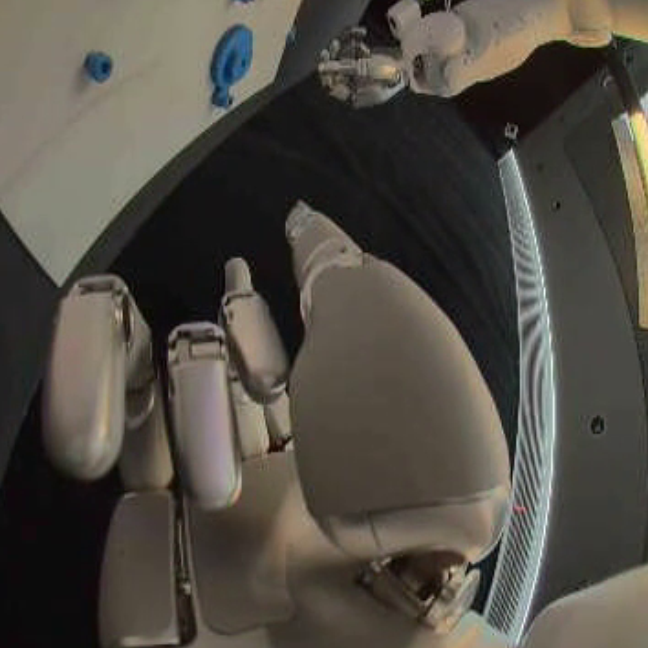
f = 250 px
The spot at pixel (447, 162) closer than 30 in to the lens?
No
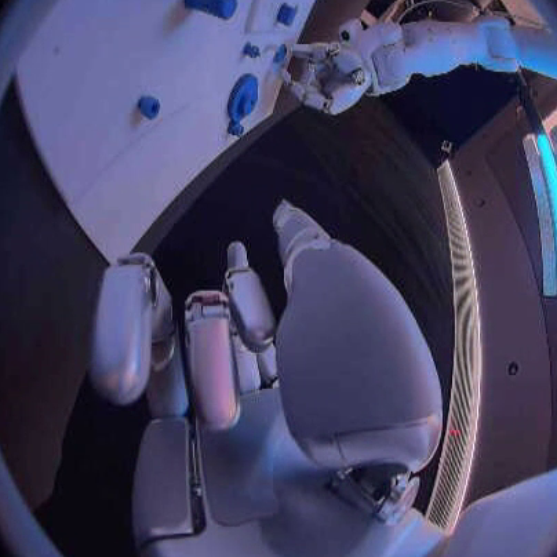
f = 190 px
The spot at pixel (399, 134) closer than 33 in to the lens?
No
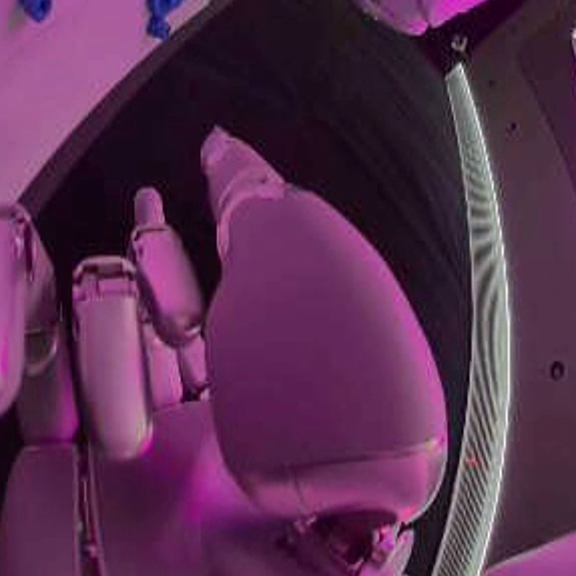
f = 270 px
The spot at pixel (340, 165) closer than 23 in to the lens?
No
